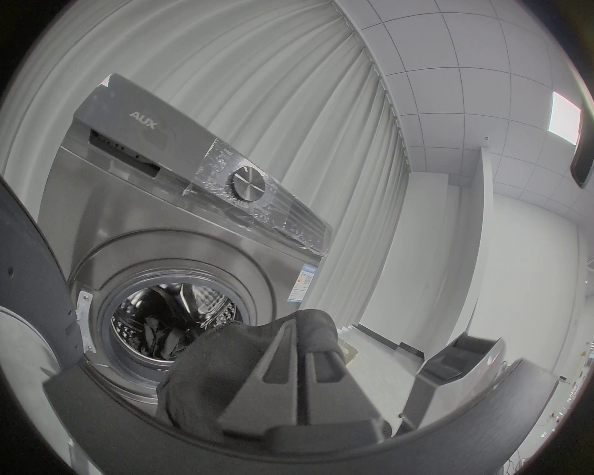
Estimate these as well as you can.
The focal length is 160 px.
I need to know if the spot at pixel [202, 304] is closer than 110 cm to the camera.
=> yes
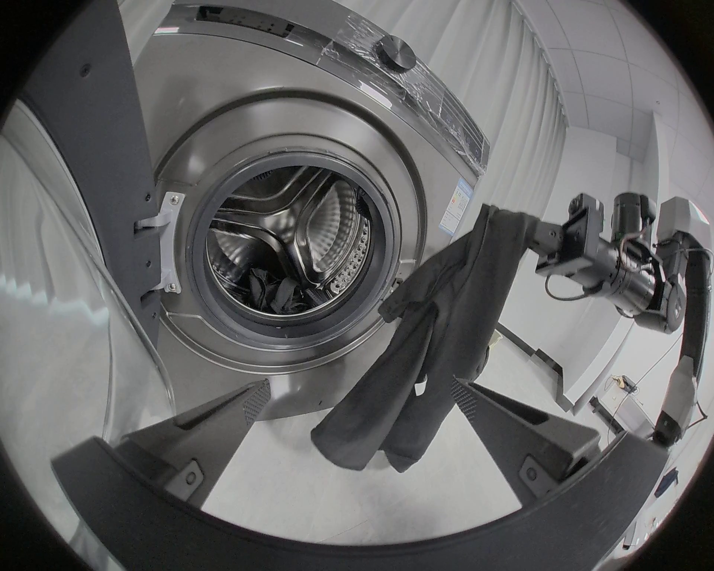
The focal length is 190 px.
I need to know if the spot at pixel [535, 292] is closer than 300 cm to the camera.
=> yes
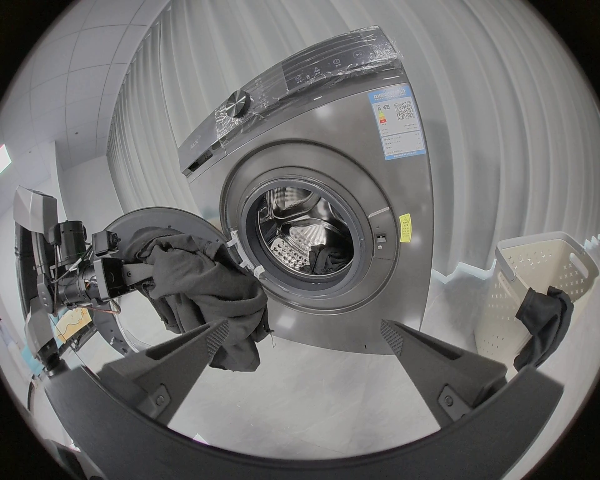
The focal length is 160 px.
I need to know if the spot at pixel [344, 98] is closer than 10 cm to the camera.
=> no
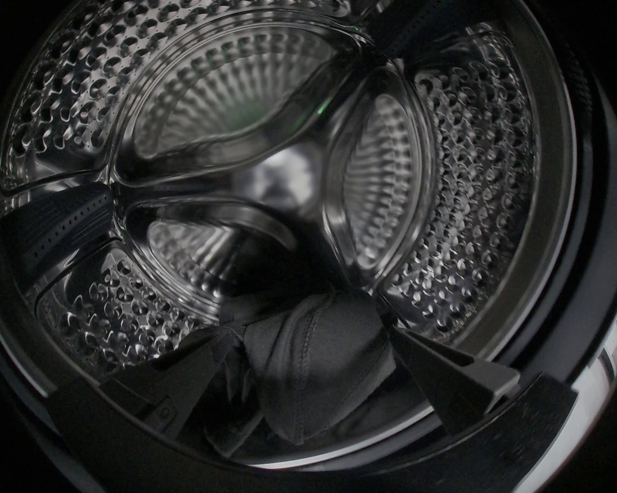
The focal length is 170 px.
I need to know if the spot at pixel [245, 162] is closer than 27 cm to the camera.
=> yes
